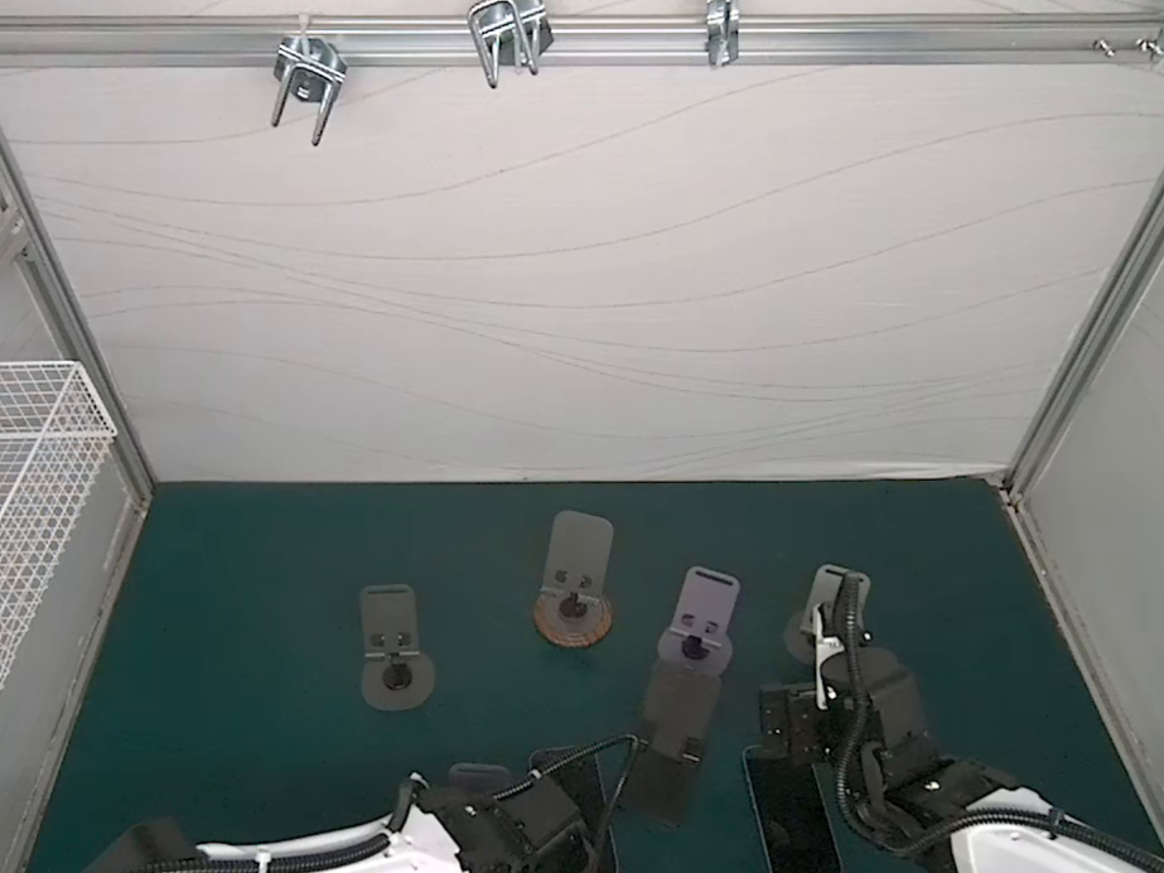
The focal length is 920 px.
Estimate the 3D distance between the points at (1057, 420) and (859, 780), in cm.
73.3
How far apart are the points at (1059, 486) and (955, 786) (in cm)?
75.6
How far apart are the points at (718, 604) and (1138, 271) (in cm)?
58.9
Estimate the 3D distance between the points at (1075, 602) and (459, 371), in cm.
83.6
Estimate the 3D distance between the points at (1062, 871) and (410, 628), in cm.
64.7
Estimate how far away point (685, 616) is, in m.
1.022
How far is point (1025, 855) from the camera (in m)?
0.577
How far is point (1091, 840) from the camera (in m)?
0.559
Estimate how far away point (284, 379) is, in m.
1.148
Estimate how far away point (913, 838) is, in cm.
63.6
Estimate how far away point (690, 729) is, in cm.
91.3
